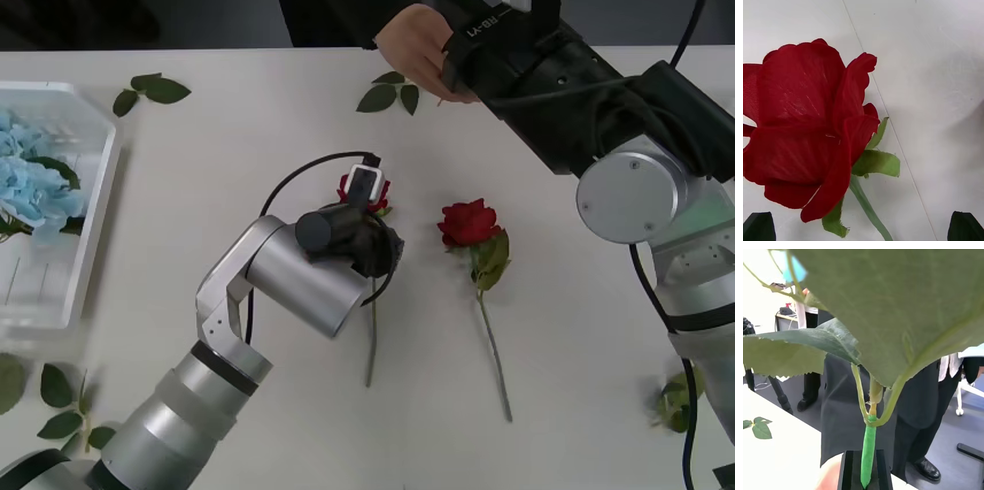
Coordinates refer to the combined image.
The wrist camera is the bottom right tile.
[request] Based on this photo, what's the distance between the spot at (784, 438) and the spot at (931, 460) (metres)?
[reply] 1.136
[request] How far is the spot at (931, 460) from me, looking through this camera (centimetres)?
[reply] 136.6
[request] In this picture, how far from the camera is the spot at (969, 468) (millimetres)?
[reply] 1327
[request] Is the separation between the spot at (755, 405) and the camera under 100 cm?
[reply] Yep.
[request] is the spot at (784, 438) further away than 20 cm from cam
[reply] Yep.
